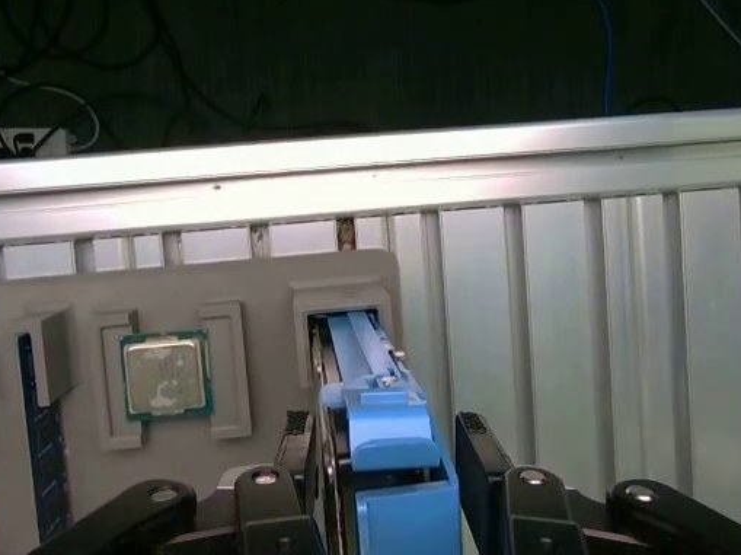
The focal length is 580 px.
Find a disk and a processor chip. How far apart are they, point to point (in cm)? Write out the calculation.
Disk: at (379, 431), depth ≈ 12.4 cm
Processor chip: at (165, 375), depth ≈ 24.6 cm
Difference across the image ≈ 9.0 cm
Depth difference = 24.6 - 12.4 = 12.2 cm
Total distance = sqrt(difference across the image^2 + depth difference^2) = sqrt(9.0^2 + 12.2^2) = 15.2 cm
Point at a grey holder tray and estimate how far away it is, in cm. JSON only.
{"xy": [262, 278], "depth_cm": 26.0}
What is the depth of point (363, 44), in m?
1.099
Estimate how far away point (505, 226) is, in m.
0.276
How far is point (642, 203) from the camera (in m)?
0.279
